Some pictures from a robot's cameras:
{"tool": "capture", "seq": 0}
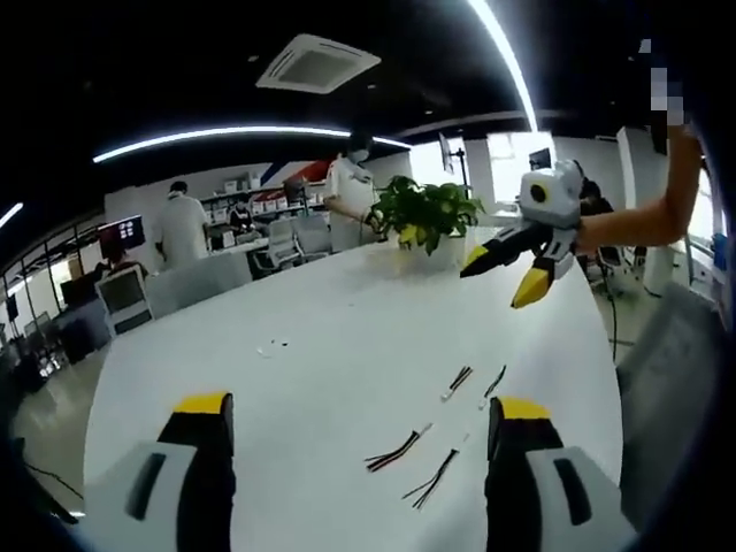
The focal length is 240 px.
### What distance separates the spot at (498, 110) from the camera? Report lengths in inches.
about 137.8 inches

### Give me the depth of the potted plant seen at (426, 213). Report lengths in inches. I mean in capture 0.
about 28.7 inches

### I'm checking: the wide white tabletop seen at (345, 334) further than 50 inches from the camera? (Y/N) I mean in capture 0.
N

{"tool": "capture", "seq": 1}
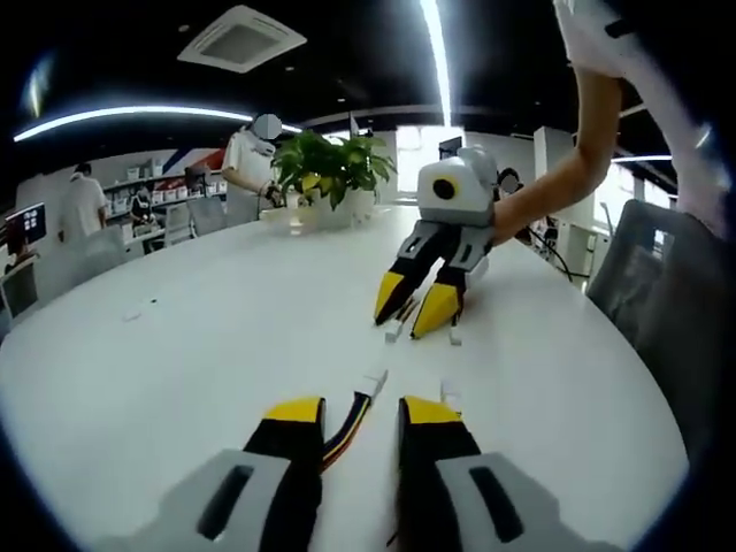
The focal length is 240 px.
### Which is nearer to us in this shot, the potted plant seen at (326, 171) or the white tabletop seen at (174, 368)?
the white tabletop

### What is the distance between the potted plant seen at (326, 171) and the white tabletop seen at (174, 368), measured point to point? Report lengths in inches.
about 23.8 inches

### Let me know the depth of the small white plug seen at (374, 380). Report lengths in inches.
about 5.5 inches

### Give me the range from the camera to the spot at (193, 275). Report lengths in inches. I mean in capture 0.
about 34.5 inches

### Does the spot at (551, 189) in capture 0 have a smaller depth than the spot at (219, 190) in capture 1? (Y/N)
Y

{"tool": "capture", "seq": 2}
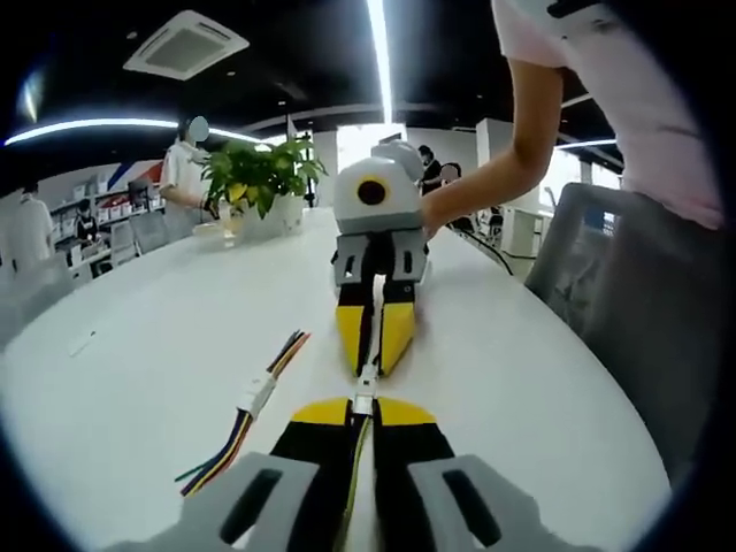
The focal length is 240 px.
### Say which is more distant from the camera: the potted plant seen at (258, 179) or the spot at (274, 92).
the spot at (274, 92)

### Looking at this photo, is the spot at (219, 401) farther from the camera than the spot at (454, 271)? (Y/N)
N

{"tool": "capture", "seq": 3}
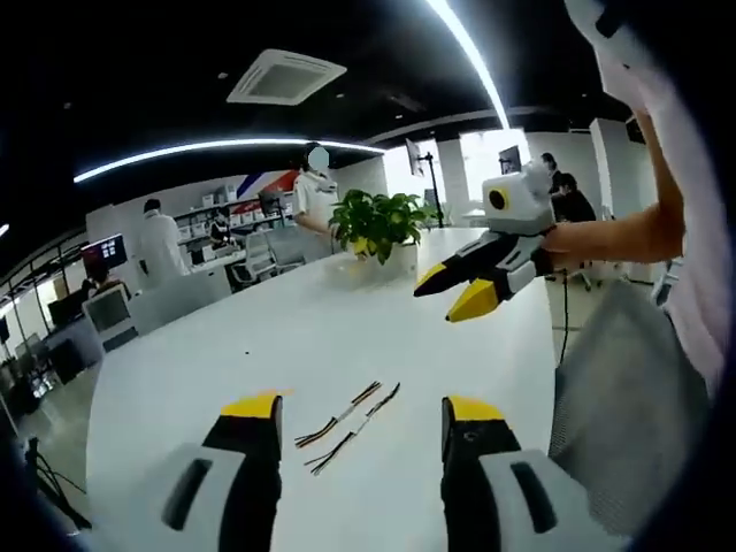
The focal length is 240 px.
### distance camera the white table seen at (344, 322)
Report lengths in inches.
about 23.7 inches

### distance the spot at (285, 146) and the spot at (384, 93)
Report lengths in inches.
about 113.0 inches

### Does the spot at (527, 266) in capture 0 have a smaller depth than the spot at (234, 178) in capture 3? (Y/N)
Y

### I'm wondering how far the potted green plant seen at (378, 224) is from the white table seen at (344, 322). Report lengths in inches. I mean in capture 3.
about 14.3 inches

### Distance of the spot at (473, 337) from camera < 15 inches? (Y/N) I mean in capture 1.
Y

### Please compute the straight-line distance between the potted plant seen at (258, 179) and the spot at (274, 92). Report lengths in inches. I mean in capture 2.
about 167.8 inches

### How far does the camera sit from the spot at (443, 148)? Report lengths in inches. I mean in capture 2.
about 191.5 inches

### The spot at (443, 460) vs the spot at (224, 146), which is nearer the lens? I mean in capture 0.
the spot at (443, 460)

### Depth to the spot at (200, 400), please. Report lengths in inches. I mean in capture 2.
about 4.9 inches

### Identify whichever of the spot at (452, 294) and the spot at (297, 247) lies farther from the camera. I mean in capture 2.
the spot at (297, 247)

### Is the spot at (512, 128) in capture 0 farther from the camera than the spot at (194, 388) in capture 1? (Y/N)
Y

